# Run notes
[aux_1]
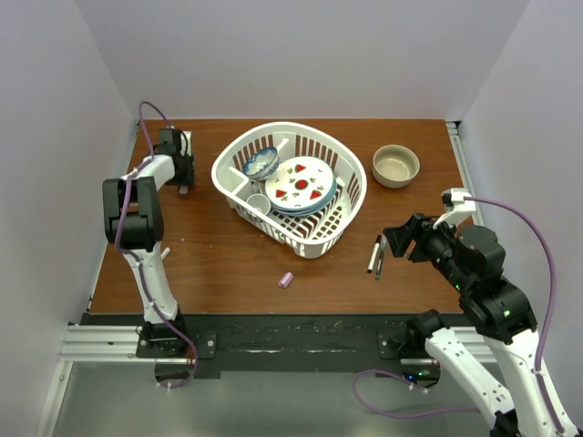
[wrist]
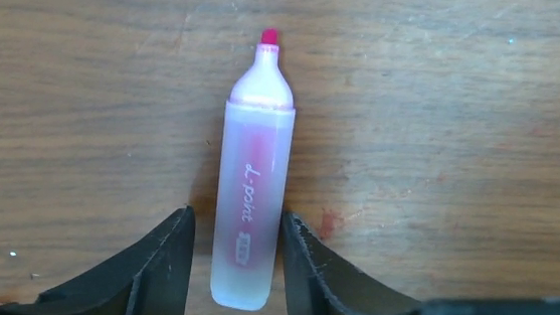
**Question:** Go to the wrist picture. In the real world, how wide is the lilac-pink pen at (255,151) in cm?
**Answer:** 2.4cm

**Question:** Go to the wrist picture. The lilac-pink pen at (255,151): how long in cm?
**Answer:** 10.3cm

